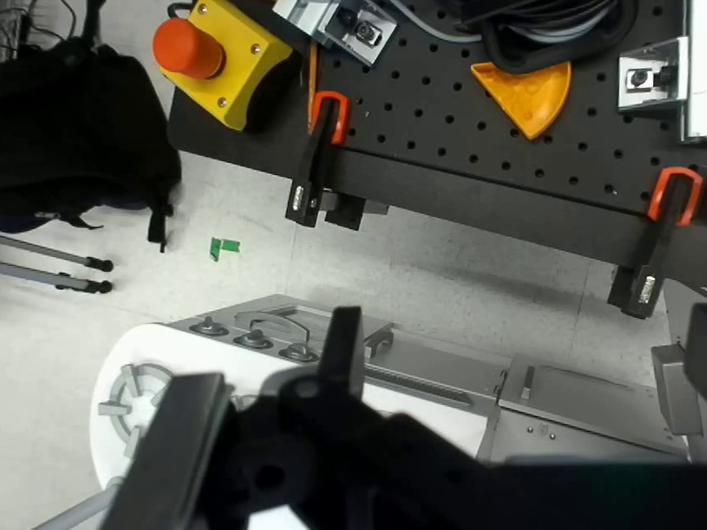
[request] Locate the black table and estimate the distance from the camera (mm).
[reply] (461, 179), 518 millimetres
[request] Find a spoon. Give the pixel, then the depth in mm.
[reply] Not found
[request] Is the surface at (223, 322) further away from the camera than the surface at (242, 6)?
[reply] Yes
[request] What's the camera depth reading for the surface at (177, 341) in mm? A rough figure will do. Digits only.
[reply] 903
